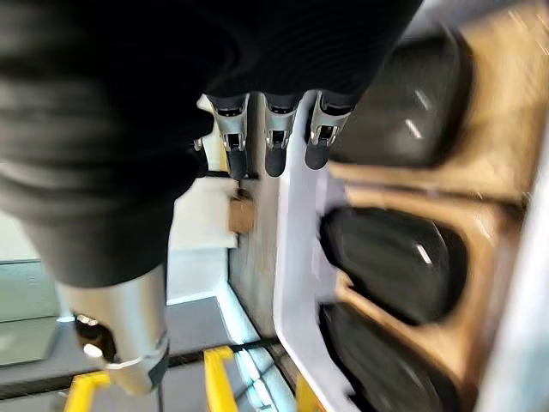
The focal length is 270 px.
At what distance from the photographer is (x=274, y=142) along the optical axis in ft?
0.53

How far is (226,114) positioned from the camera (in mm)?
130

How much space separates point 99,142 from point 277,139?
0.384 feet

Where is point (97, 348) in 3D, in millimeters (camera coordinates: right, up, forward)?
(-50, -39, 82)

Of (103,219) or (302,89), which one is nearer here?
(103,219)

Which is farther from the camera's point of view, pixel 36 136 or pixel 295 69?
pixel 295 69

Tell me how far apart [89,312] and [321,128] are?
0.12 metres

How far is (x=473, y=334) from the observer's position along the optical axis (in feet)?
1.04

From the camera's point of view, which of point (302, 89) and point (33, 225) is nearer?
point (33, 225)

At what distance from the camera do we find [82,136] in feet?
0.17

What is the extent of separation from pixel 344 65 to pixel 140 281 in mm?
90

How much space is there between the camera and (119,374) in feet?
0.32

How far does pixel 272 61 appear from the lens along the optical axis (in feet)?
0.24

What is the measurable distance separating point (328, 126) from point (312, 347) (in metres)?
0.49

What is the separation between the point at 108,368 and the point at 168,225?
0.187 ft

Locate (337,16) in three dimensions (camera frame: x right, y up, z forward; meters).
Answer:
(0.020, 0.054, 0.072)

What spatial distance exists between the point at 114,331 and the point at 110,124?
0.208ft

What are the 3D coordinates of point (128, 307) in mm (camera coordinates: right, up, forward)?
(-41, -27, 84)

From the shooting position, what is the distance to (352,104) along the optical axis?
0.11m

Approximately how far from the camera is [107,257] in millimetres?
74

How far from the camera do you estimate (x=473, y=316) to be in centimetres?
31.5
